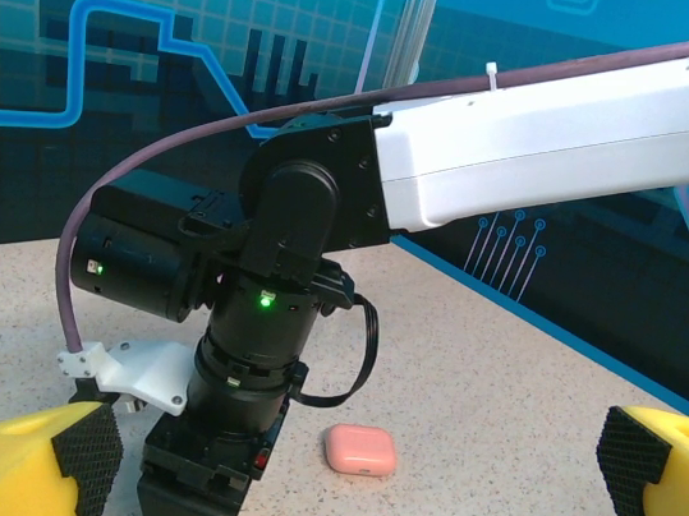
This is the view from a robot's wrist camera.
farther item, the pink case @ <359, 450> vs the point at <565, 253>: the point at <565, 253>
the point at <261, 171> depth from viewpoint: 22 centimeters
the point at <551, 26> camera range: 74 centimeters
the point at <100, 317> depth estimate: 51 centimeters
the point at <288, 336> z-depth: 26 centimeters
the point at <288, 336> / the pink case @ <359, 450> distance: 19 centimeters
